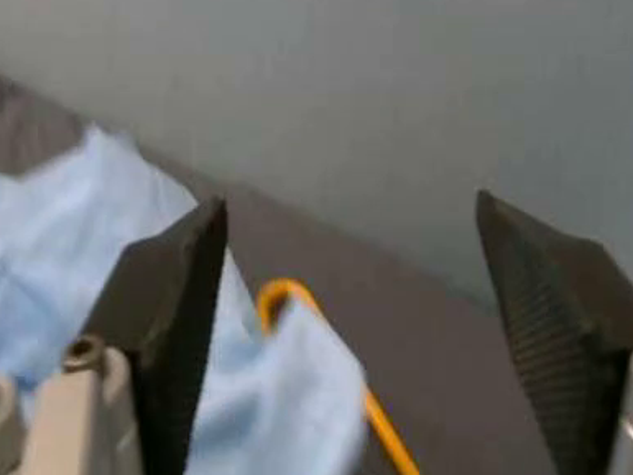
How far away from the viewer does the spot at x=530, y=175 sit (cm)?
47.5cm.
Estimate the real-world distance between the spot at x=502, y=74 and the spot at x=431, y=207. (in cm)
12.1cm.
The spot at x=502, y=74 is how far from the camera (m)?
0.458m.
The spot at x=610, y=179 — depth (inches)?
17.4in.
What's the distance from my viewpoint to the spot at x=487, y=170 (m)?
0.492m.
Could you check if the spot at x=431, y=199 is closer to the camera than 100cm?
Yes.
